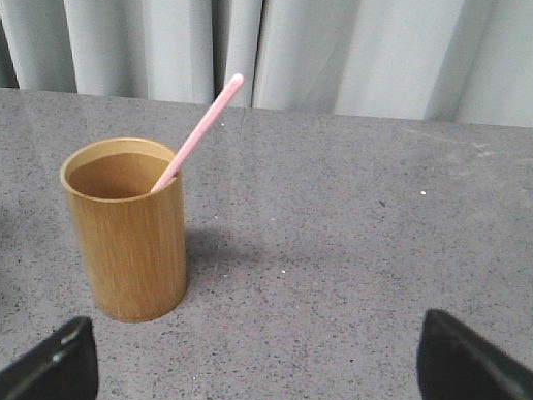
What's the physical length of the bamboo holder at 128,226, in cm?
It measures roughly 14.6 cm.

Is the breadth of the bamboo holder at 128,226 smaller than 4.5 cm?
No

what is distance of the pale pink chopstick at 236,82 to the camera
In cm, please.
Roughly 30.1 cm.

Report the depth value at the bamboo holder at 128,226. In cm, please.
I'd say 34.6 cm.

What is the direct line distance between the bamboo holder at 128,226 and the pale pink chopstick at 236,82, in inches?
It's about 4.8 in.

